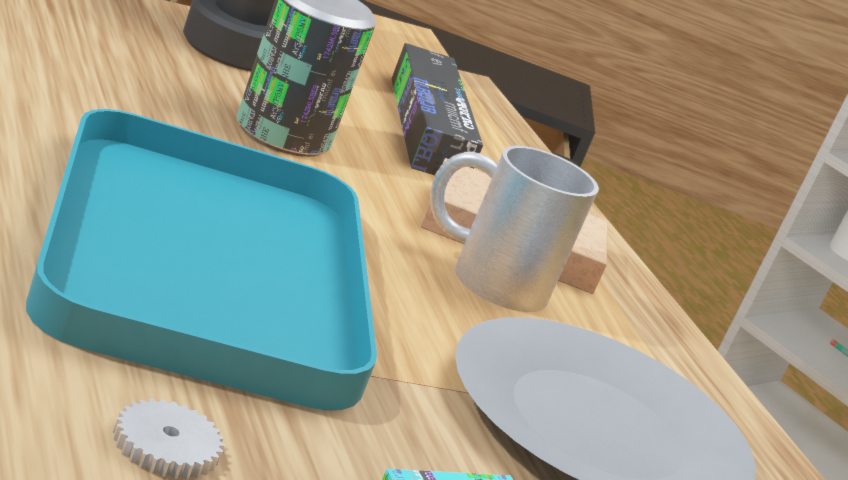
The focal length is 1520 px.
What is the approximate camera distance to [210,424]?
748 millimetres

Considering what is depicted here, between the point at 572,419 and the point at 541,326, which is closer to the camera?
the point at 572,419

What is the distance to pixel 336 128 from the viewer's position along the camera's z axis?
112.3cm

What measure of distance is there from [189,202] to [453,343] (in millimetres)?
193

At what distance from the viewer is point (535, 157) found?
1.03 meters

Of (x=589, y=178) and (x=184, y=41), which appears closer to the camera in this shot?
(x=589, y=178)

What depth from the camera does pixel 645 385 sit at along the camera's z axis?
0.96 metres

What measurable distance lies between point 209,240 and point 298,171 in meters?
0.12

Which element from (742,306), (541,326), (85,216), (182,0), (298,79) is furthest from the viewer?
(742,306)

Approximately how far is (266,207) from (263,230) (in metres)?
0.04

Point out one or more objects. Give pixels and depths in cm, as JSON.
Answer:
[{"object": "tray", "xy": [207, 263], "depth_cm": 90.7}, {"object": "plate", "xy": [597, 404], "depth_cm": 92.3}]

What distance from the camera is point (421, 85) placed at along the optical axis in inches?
48.82

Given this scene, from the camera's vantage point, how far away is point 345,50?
42.44 inches

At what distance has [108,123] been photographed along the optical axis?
100.5 centimetres

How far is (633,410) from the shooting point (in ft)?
3.06

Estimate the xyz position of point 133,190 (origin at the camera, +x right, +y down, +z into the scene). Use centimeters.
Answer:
(-18.3, -3.1, 95.8)

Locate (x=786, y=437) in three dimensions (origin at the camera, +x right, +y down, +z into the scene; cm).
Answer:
(23.5, 12.8, 98.7)

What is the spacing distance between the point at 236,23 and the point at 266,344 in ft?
1.45
